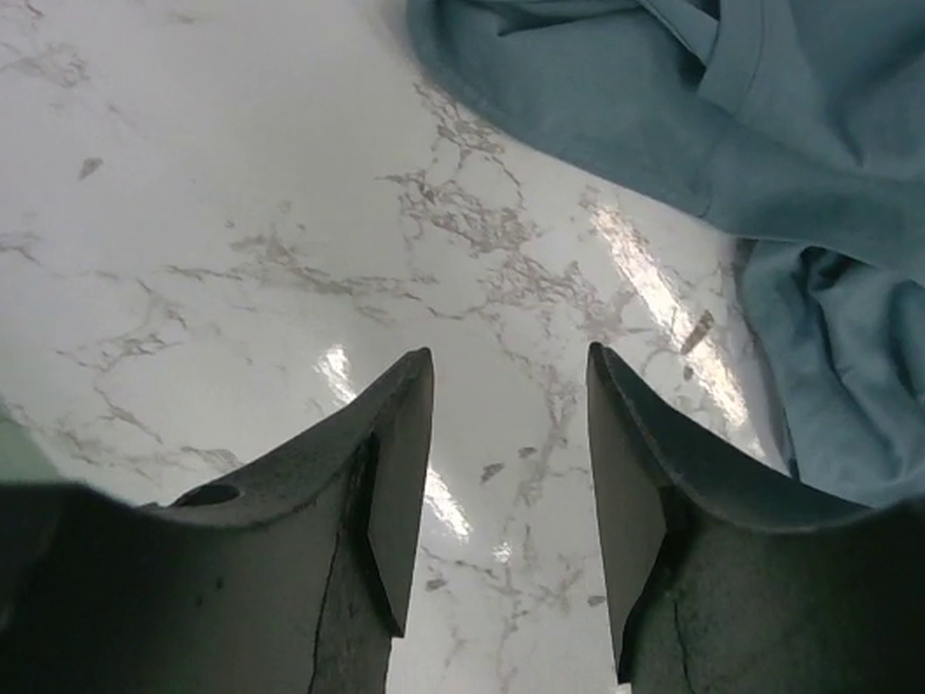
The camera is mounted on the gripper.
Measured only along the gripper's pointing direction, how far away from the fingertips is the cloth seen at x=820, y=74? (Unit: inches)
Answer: 7.3 in
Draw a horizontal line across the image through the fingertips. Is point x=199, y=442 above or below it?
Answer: below
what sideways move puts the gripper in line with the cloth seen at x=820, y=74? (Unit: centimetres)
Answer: right by 14.1 cm
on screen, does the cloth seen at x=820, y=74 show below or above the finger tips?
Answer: above
